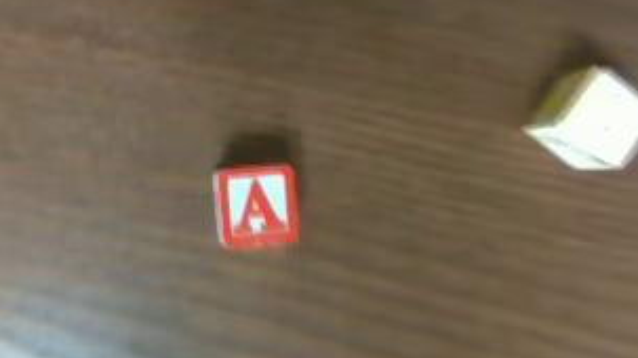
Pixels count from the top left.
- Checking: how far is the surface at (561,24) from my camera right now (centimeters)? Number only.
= 32.7
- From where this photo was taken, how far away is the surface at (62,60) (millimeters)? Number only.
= 277
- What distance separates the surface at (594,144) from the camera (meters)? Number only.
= 0.301
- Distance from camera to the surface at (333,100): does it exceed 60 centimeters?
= No
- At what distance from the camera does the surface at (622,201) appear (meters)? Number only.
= 0.334
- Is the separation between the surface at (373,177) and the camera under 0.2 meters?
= No
